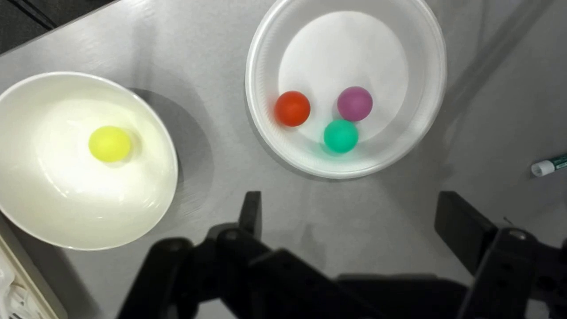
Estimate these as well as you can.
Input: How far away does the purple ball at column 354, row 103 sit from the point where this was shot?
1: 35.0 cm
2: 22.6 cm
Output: 1
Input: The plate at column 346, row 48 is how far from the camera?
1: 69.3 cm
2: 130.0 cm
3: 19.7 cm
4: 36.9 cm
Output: 4
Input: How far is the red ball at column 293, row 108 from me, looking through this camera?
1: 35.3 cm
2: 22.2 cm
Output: 1
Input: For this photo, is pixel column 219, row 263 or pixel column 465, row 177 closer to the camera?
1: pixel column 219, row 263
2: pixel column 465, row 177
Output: 1
